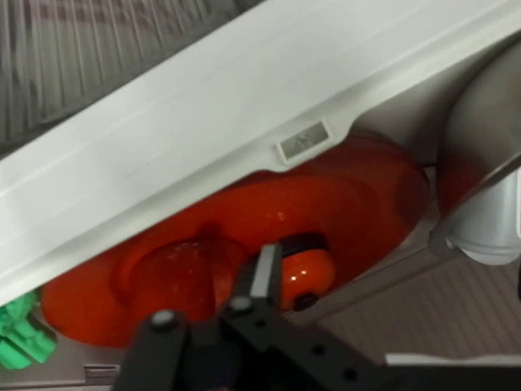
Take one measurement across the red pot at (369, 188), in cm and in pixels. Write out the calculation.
Physical size ≈ 24.3 cm
Edges: (80, 342), (420, 168)
Apparent size = √((420 - 80)² + (342 - 168)²) = 382 px
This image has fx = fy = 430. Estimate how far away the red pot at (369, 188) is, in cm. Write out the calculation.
Distance from the camera = focal length × physical size / apparent size = 430 × 24.3 / 382 = 27.4 cm
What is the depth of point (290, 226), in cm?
30.2
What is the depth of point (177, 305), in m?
0.254
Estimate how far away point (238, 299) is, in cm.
11.5
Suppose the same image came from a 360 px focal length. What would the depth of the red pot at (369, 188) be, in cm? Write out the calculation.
Distance from the camera = focal length × physical size / apparent size = 360 × 24.3 / 382 = 22.9 cm
